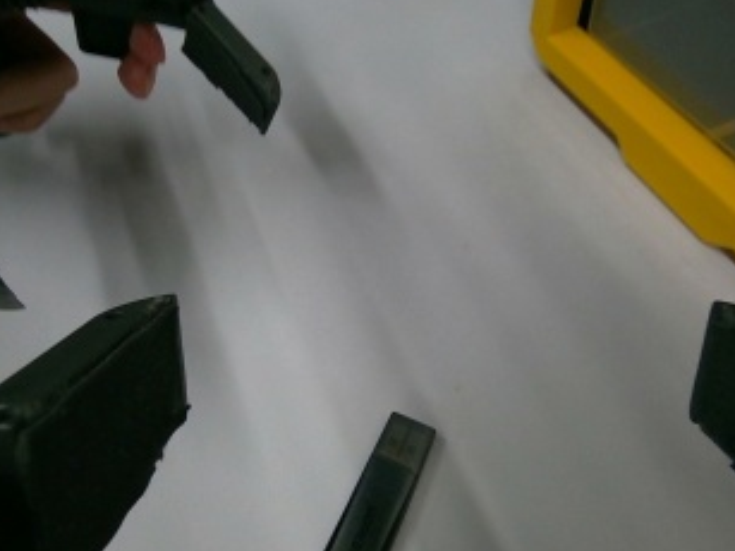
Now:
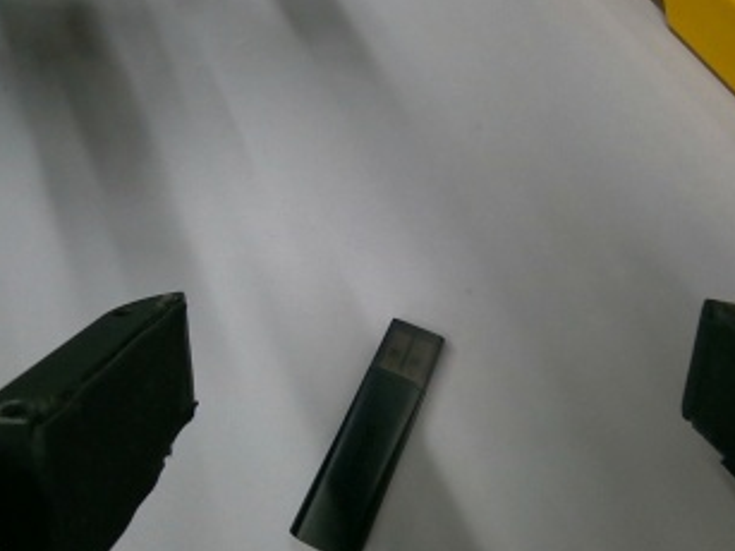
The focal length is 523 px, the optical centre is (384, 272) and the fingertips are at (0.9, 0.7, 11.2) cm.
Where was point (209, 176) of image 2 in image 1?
[239, 284]
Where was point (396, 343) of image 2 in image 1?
[394, 433]
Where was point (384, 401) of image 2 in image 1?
[384, 483]
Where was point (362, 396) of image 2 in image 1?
[364, 479]
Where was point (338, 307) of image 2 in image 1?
[346, 403]
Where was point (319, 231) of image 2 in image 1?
[331, 334]
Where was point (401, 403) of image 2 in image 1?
[398, 486]
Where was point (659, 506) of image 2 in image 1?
out of view
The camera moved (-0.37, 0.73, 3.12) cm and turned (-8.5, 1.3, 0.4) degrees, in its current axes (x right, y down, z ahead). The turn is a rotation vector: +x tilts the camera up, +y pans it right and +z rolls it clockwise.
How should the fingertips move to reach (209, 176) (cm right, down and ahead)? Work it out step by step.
In image 1: (239, 284)
Lens distortion: small
Corrected for the turn = (239, 284) rotated by (8.5, -1.3, -0.4) degrees = (225, 207)
Shift in y = 207 − 176 = 31 px
Pixels from centre = 207 − 272 = -65 px
Depth = (focal length × move down − pixels from centre × move ahead) / shift = (523 × 0.73 − (-65) × 3.12) / 31 = (381.79 − (-202.8)) / 31 = 584.59 / 31 = 18.9 cm
Right of the camera = (x − centre x) × depth / focal length = (209 − 384) × 18.9 / 523 = -6.3 cm
Down from the camera = (y − centre y) × depth / focal length = (176 − 272) × 18.9 / 523 = -3.5 cm
From the fingertips = (right, down, depth) − fingertips = (-6.3, -3.5, 18.9) − (0.9, 0.7, 11.2) = (-7.2, -4.2, 7.7) cm
Is that point where the fingertips would close? no
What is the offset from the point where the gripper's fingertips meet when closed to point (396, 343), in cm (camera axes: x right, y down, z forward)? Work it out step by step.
In image 1: (394, 433)
Lens distortion: small
Corrected for the turn = (394, 433) rotated by (8.5, -1.3, -0.4) degrees = (383, 351)
Shift in x = 383 − 396 = -13 px
Pixels from centre = 383 − 384 = -1 px
Depth = (focal length × move right − pixels from centre × move ahead) / shift = (523 × (-0.37) − (-1) × 3.12) / (-13) = (-193.51 − (-3.12)) / (-13) = -190.39 / (-13) = 14.6 cm
Right of the camera = (x − centre x) × depth / focal length = (396 − 384) × 14.6 / 523 = 0.3 cm
Down from the camera = (y − centre y) × depth / focal length = (343 − 272) × 14.6 / 523 = 2.0 cm
From the fingertips = (right, down, depth) − fingertips = (0.3, 2.0, 14.6) − (0.9, 0.7, 11.2) = (-0.6, 1.3, 3.4) cm
Is that point where the fingertips would close? no
